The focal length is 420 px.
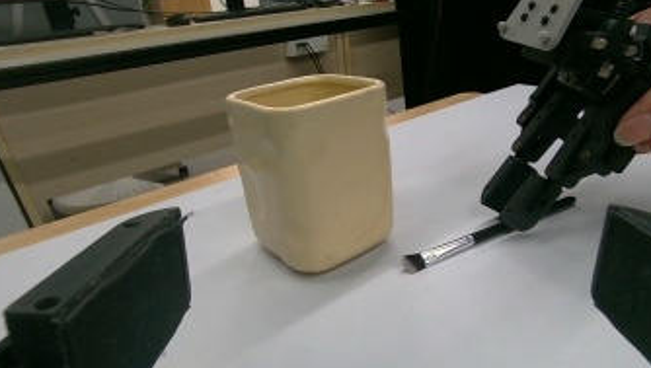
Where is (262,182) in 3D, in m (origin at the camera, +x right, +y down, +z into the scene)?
(-0.038, -0.001, 0.259)

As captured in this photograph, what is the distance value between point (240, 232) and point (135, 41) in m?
1.126

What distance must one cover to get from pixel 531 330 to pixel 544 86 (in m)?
0.172

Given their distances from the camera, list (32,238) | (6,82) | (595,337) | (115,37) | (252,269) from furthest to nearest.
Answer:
1. (115,37)
2. (6,82)
3. (32,238)
4. (252,269)
5. (595,337)

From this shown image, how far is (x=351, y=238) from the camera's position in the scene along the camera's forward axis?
26.8 centimetres

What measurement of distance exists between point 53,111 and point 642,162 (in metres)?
1.383

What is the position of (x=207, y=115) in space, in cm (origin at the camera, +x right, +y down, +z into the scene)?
(-40.8, -23.7, 149.7)

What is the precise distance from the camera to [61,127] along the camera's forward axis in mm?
1262

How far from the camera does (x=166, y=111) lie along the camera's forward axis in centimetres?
141.4

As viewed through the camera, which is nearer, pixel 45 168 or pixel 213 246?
pixel 213 246

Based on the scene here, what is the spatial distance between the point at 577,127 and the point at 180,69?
4.403 feet

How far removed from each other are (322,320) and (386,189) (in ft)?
0.306

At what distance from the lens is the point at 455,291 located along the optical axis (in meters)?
0.240

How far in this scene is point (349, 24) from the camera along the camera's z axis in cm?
134.0

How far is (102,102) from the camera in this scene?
1298 millimetres

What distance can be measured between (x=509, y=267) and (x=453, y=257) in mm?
35

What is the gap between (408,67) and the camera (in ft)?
5.202

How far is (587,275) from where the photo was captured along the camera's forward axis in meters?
0.236

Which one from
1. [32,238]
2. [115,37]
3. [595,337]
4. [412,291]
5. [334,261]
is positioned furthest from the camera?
[115,37]

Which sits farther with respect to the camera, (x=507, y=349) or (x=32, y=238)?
(x=32, y=238)

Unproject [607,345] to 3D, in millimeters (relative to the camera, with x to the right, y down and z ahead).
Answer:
(132, 76, 189)

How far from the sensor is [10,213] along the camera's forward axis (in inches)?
48.13
